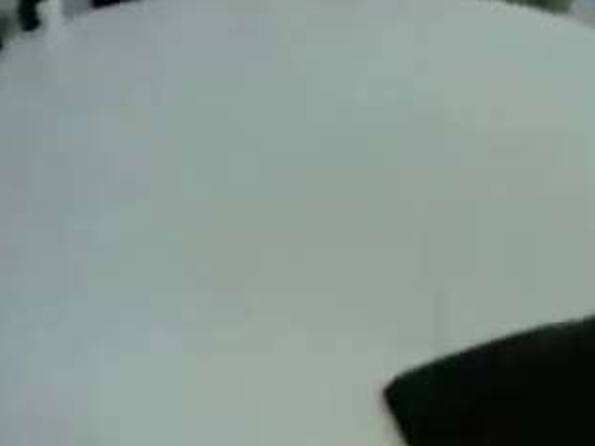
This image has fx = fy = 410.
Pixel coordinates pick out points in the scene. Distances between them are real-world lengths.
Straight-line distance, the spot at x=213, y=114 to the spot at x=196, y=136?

The direct distance between the spot at x=213, y=114 and the spot at x=196, y=136 works out to 0.029 m.

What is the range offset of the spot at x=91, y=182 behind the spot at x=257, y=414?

The depth gap between the spot at x=257, y=414 and the farther spot at x=91, y=182 is 0.114 m.

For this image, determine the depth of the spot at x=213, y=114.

The camera sees the spot at x=213, y=114 at a depth of 0.284 m.

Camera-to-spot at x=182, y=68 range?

From the look of it, the spot at x=182, y=68 is 0.372 m from the camera.

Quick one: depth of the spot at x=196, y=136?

The distance from the camera to the spot at x=196, y=136 is 0.263 m.

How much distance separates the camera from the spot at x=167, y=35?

The distance from the camera to the spot at x=167, y=35 comes out to 0.490 m.

